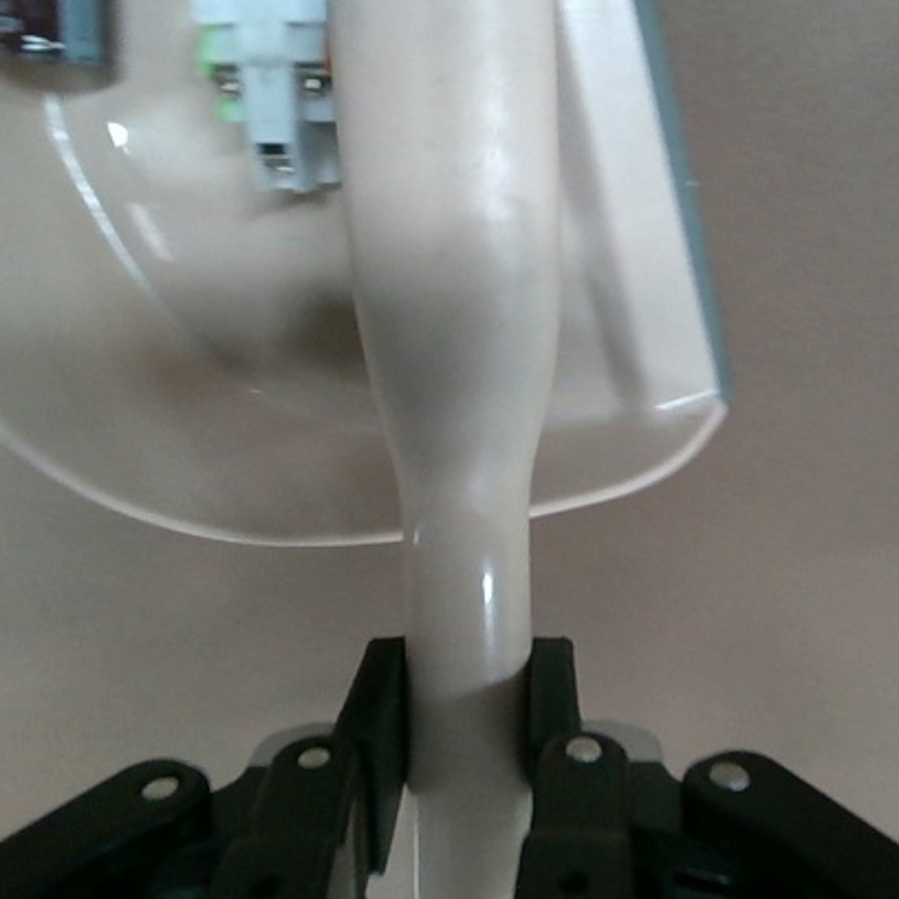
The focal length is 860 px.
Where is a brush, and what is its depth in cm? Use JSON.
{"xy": [457, 283], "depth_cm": 14.4}
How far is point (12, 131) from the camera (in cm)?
19.6
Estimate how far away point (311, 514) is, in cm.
19.9
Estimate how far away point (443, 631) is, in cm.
15.2
